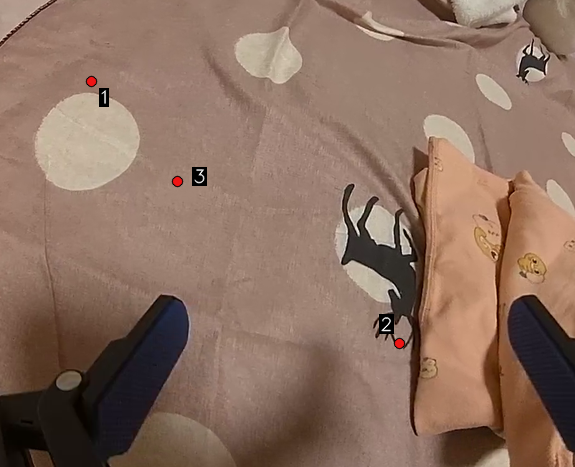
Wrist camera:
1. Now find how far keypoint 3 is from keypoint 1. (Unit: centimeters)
9.6 centimeters
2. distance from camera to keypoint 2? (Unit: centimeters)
21.0 centimeters
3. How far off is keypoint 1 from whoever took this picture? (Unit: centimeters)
21.2 centimeters
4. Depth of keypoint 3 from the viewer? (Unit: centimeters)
20.8 centimeters
